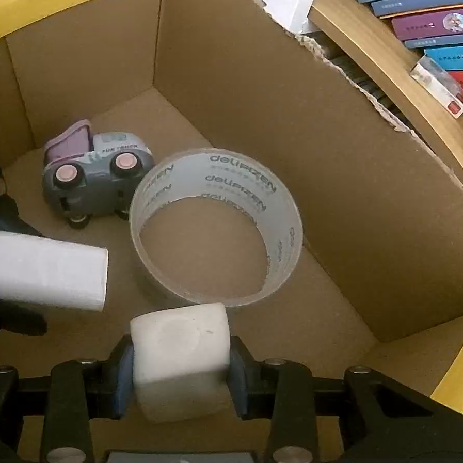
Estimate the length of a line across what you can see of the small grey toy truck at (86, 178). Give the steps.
Real size ≈ 5.3 cm
Opposite edges: (65, 218), (112, 132)
Size in the image = √((112 − 65)² + (218 − 132)²) = 98 px
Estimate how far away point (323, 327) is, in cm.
20.3
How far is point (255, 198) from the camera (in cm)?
20.5
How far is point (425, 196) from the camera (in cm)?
12.6
